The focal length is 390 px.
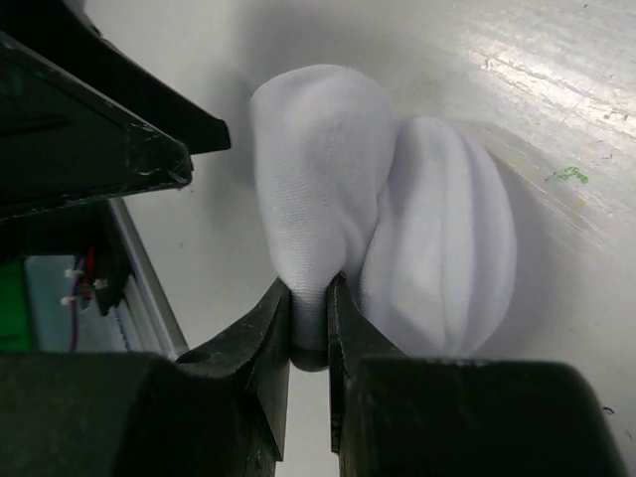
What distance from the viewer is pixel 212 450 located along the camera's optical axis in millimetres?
54

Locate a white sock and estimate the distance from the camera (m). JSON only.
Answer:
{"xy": [328, 179], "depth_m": 0.122}

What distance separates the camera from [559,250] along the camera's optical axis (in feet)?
0.363

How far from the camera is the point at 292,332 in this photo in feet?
0.406

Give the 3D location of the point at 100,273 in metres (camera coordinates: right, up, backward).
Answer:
(-0.212, -0.035, -0.366)

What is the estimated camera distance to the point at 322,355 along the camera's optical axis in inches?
4.85

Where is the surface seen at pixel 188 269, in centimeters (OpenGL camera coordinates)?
(-9.4, -2.3, -26.8)

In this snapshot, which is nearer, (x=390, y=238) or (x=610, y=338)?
(x=610, y=338)

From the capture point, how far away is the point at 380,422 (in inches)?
1.21

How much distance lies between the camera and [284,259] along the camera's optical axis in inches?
4.98

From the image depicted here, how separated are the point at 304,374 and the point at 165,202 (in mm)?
181

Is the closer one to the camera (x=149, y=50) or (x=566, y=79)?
(x=566, y=79)

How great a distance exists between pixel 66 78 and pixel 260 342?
9.0 cm

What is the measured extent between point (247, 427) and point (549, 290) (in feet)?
0.305

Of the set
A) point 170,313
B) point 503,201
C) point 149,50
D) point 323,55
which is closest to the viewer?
point 503,201

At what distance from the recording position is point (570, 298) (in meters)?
0.109

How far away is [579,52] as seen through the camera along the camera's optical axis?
108 millimetres

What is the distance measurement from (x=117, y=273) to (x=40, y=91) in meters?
0.263
